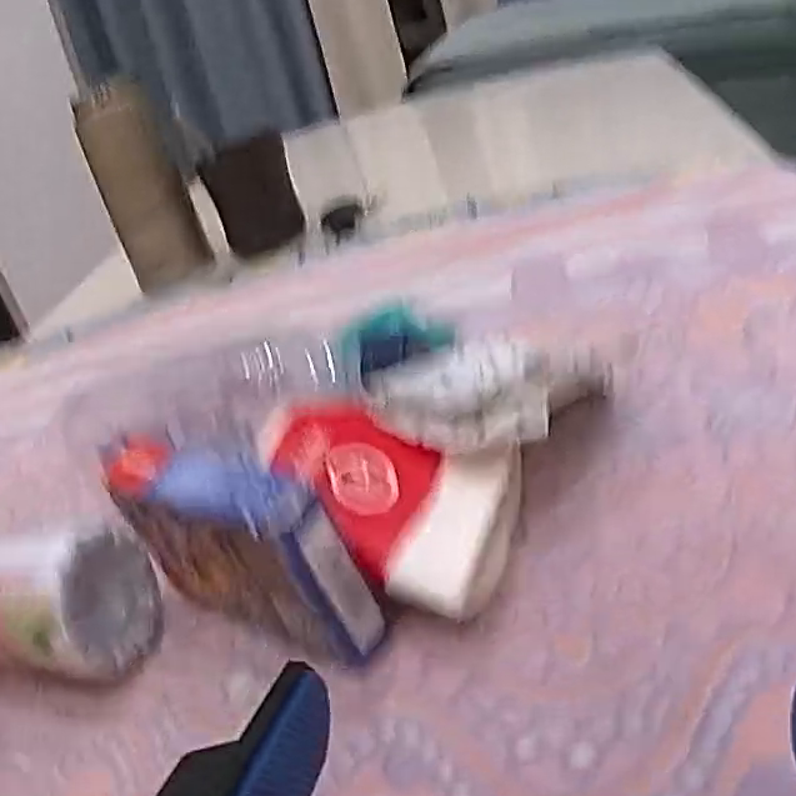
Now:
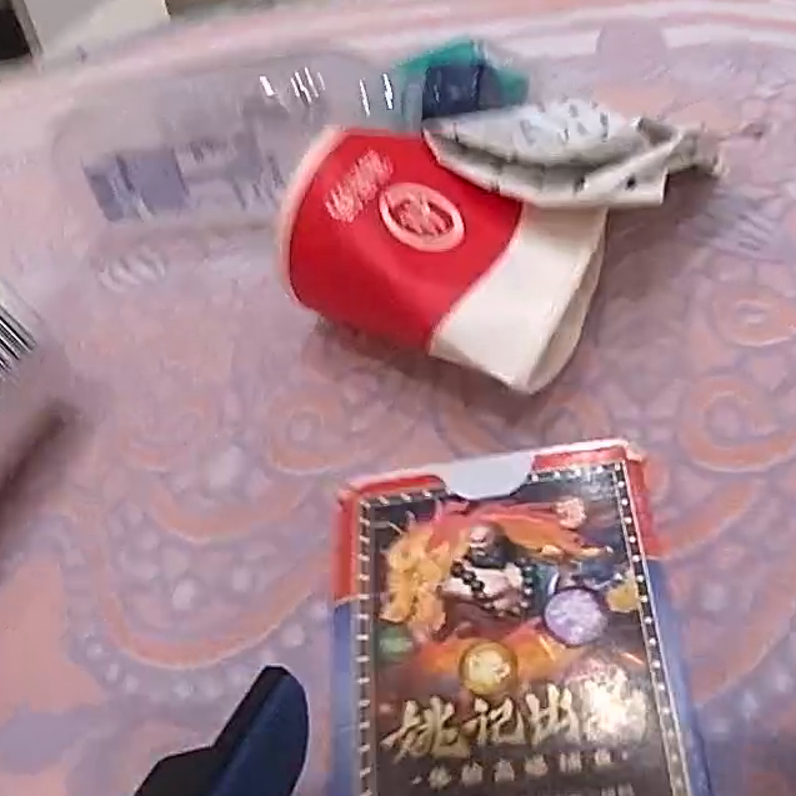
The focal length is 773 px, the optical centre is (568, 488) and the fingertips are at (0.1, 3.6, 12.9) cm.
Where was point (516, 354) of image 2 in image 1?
[451, 585]
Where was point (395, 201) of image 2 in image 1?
[341, 468]
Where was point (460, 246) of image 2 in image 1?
[397, 500]
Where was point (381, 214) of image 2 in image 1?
[331, 481]
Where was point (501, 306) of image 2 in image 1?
[436, 546]
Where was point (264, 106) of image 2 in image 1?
[237, 384]
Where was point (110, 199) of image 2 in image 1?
[118, 472]
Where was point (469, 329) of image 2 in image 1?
[412, 570]
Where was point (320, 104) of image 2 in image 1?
[281, 376]
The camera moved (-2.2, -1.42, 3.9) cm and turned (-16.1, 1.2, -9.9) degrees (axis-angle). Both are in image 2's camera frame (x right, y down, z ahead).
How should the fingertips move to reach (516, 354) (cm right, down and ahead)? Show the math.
Same point in image 1: (451, 585)
Lens distortion: small
Without the rotation = (451, 585) rotated by (16.1, -1.2, 9.9) degrees = (437, 344)
Disparity in x = 437 - 516 = -79 px
Pixels from centre = 437 - 568 = -131 px
Depth = (focal length * move right - pixels from centre * move ahead) / disparity = (773 * (-2.2) - (-131) * 3.9) / (-79) = (-1700.6 - (-510.9)) / (-79) = -1189.7 / (-79) = 15.1 cm
Right of the camera = (x - centre x) * depth / focal length = (516 - 568) * 15.1 / 773 = -1.0 cm
Down from the camera = (y - centre y) * depth / focal length = (354 - 488) * 15.1 / 773 = -2.6 cm
From the fingertips = (right, down, depth) - fingertips = (-1.0, -2.6, 15.1) - (0.1, 3.6, 12.9) = (-1.1, -6.2, 2.2) cm
Between the fingers? no
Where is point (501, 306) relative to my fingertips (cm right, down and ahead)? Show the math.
Same point in image 1: (436, 546)
Lens distortion: small
Without the rotation = (436, 546) rotated by (16.1, -1.2, 9.9) degrees = (427, 301)
Disparity in x = 427 - 501 = -74 px
Pixels from centre = 427 - 568 = -141 px
Depth = (focal length * move right - pixels from centre * move ahead) / disparity = (773 * (-2.2) - (-141) * 3.9) / (-74) = (-1700.6 - (-549.9)) / (-74) = -1150.7 / (-74) = 15.6 cm
Right of the camera = (x - centre x) * depth / focal length = (501 - 568) * 15.6 / 773 = -1.4 cm
Down from the camera = (y - centre y) * depth / focal length = (306 - 488) * 15.6 / 773 = -3.7 cm
From the fingertips = (right, down, depth) - fingertips = (-1.4, -3.7, 15.6) - (0.1, 3.6, 12.9) = (-1.5, -7.3, 2.7) cm
Between the fingers? no
